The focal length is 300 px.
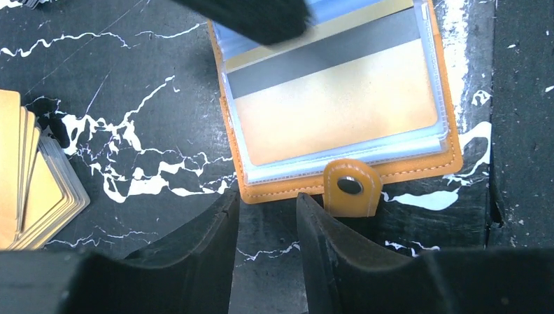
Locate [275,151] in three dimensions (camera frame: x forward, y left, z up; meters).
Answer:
(0.146, 0.001, 0.003)

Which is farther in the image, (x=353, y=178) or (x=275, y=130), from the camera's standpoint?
(x=275, y=130)

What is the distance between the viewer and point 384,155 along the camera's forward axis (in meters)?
0.130

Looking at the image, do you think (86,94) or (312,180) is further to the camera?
(86,94)

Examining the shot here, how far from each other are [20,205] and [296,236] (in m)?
0.188

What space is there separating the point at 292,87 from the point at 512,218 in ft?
0.366

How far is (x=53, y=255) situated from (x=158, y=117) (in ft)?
0.519

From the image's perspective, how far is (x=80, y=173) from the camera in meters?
0.203

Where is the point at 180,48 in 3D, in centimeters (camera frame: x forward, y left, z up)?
(17.2, 5.5, 6.2)

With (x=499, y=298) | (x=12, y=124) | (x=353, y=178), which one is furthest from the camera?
(x=12, y=124)

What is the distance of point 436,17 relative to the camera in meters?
0.131

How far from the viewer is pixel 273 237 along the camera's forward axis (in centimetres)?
16.1

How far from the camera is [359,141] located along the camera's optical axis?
133mm

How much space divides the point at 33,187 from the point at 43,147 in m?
0.028

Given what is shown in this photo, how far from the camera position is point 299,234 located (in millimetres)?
135

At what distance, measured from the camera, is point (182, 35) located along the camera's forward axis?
17.1 centimetres

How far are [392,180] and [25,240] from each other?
0.803ft

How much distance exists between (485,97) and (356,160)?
0.227 ft

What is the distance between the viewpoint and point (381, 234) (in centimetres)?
14.4

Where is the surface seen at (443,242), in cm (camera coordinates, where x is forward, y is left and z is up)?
(13.6, -7.5, -3.8)

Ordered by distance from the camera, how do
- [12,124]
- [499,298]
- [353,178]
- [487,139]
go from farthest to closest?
1. [12,124]
2. [487,139]
3. [353,178]
4. [499,298]

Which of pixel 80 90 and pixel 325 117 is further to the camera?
pixel 80 90

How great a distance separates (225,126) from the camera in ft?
0.544
